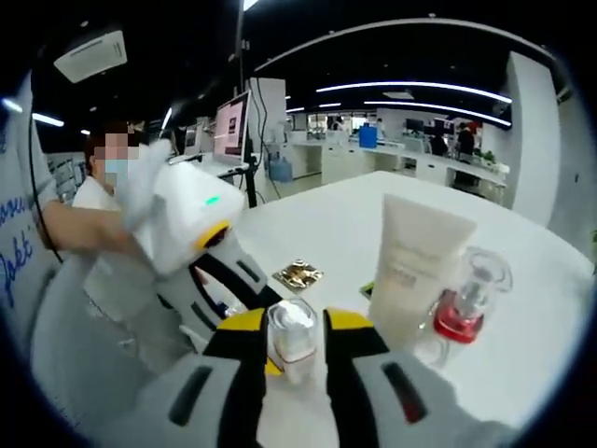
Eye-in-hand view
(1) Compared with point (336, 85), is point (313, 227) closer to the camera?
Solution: yes
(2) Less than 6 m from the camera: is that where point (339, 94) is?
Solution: yes
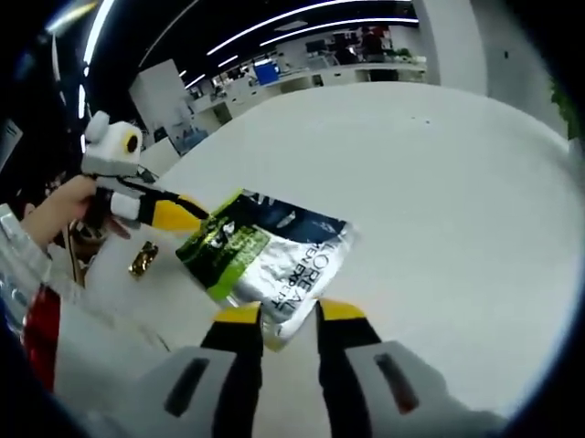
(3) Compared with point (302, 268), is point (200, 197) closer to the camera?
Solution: no
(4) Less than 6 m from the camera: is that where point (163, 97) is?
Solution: yes
